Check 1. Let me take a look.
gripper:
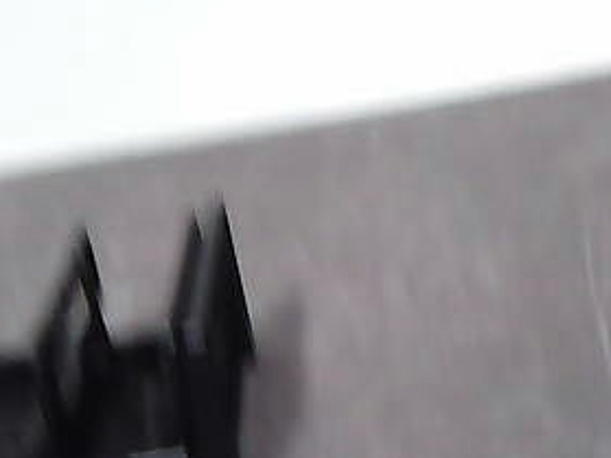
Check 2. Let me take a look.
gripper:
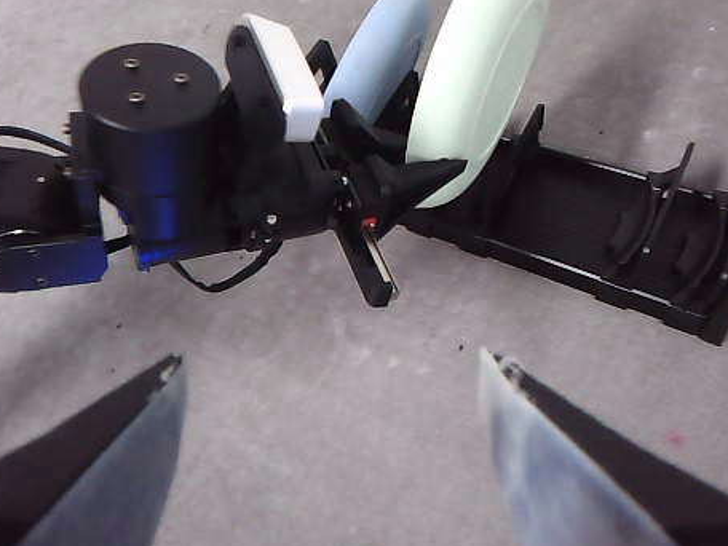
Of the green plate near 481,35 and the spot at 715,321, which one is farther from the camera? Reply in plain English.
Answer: Probably the spot at 715,321.
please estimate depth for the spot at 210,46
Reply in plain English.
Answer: About 78.5 centimetres from the camera.
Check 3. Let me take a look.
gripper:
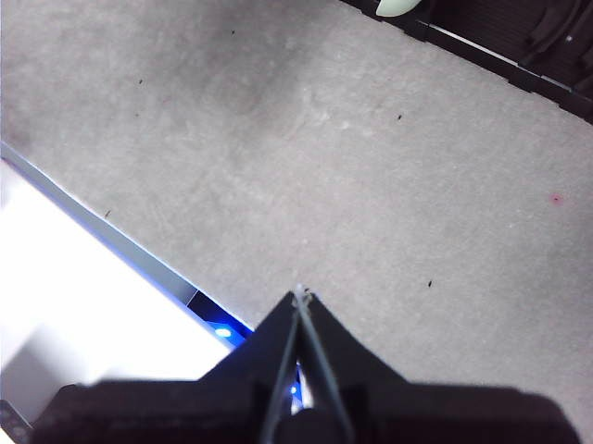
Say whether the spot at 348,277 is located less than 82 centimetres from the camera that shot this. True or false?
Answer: True.
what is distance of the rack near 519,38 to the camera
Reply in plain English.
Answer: About 39.9 centimetres.
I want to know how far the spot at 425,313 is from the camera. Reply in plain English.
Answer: Its depth is about 37.6 centimetres.
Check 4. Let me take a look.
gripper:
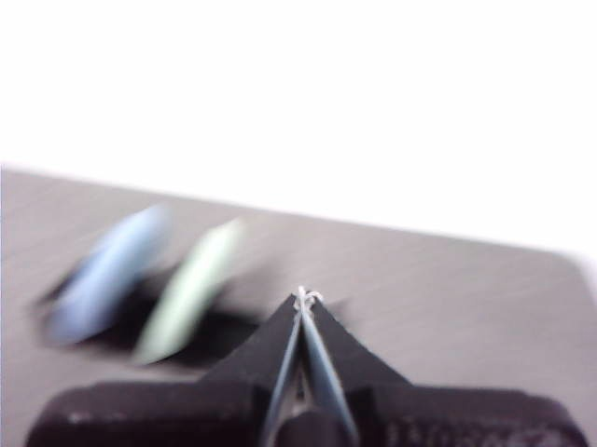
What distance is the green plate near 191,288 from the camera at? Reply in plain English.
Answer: 48.4 centimetres, roughly.
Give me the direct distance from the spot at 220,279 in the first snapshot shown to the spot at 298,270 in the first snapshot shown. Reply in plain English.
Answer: Looks like 13.7 centimetres.
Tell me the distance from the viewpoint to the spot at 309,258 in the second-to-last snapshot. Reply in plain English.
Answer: It's about 40.7 centimetres away.
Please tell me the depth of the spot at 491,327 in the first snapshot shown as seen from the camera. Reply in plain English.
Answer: That's 46.5 centimetres.
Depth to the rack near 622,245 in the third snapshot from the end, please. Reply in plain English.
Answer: 56.0 centimetres.
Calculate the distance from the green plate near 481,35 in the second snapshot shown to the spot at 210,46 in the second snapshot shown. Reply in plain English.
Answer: It comes to 48.4 centimetres.
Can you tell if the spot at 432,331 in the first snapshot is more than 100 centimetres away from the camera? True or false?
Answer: False.
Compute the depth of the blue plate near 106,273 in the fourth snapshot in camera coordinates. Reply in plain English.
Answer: Roughly 50.2 centimetres.
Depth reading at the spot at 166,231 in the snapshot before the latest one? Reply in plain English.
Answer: That's 44.3 centimetres.
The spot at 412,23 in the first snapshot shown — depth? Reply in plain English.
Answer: That's 74.6 centimetres.
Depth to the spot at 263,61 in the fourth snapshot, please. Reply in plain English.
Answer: 75.8 centimetres or so.
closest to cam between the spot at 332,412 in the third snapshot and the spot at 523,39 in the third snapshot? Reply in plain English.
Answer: The spot at 332,412 in the third snapshot is closer to the camera.
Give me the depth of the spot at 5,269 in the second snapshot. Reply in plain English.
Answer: 34.8 centimetres from the camera.
